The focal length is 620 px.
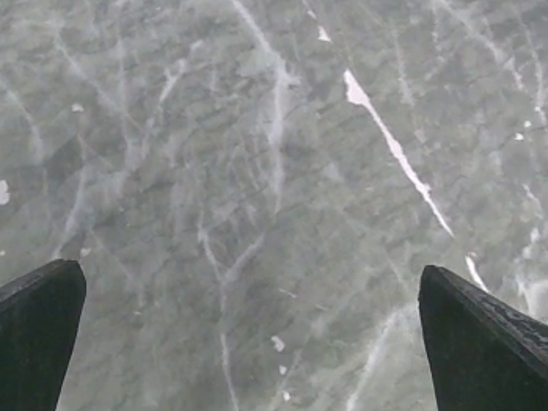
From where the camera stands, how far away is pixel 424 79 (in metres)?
0.329

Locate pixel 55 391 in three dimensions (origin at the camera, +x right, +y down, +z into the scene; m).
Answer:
(-0.047, 0.040, 0.132)

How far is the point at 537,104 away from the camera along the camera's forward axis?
33.7cm

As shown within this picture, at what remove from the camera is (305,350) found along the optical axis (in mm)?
259

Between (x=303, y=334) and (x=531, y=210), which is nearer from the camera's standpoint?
(x=303, y=334)

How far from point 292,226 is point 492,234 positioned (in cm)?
10.0

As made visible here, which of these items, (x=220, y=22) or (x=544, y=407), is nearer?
(x=544, y=407)

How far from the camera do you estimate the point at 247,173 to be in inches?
11.26

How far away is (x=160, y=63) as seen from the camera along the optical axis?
300 millimetres

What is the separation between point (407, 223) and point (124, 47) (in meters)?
0.161

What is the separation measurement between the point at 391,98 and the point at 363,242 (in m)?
0.083

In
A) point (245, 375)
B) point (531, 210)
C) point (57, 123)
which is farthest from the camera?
point (531, 210)

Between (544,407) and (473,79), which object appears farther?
(473,79)

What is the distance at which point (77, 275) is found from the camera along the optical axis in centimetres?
15.1

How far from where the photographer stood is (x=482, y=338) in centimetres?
10.4

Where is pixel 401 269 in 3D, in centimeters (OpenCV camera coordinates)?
(5.8, 2.9, 28.2)

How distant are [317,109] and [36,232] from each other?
0.144 metres

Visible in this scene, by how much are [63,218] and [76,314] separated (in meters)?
0.123

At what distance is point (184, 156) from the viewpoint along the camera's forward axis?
28.3cm

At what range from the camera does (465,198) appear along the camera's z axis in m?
0.304

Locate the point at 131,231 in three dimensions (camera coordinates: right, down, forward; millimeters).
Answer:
(-61, 11, 264)

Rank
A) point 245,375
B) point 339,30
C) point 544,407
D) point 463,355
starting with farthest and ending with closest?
point 339,30
point 245,375
point 463,355
point 544,407

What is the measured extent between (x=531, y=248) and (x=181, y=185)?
0.172 metres
